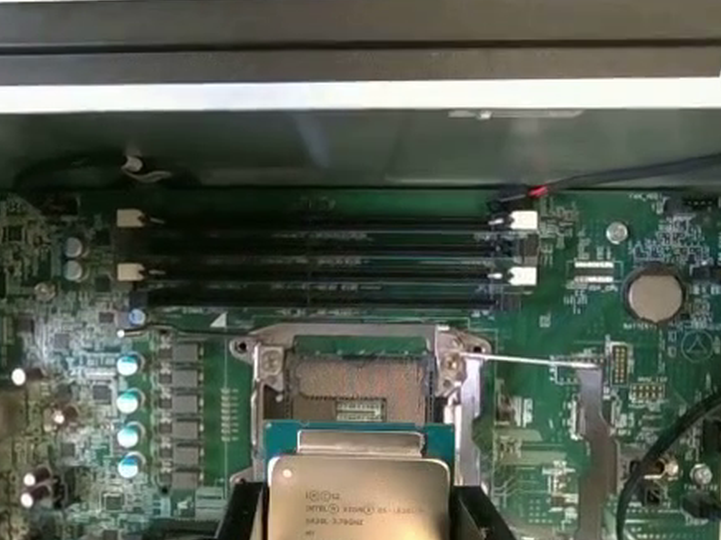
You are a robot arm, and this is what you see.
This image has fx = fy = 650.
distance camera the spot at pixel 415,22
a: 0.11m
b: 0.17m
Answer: a
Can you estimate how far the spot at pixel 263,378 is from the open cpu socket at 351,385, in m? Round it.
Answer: 0.04m.
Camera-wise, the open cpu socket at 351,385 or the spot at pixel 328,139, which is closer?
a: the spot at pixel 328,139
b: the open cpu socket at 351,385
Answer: a
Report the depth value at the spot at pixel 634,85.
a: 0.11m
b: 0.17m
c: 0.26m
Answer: a
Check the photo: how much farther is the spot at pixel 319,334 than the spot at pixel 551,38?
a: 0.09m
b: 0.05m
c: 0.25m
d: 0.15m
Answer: d
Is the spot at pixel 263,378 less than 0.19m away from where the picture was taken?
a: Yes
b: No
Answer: b
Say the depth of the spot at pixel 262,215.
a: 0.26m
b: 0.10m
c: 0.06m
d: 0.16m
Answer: a
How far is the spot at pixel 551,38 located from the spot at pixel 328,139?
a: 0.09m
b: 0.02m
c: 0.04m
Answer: a
